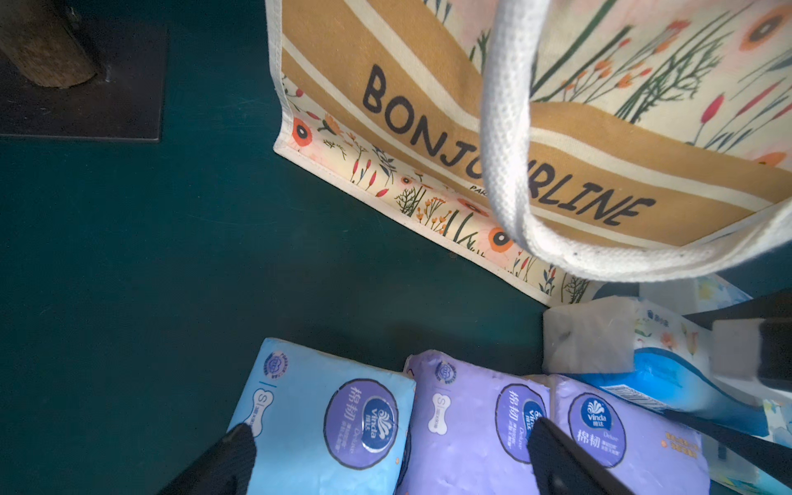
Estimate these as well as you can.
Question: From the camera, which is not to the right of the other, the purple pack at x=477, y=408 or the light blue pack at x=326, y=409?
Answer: The light blue pack.

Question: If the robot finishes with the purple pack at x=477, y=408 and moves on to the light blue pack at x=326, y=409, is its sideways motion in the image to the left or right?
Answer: Left.

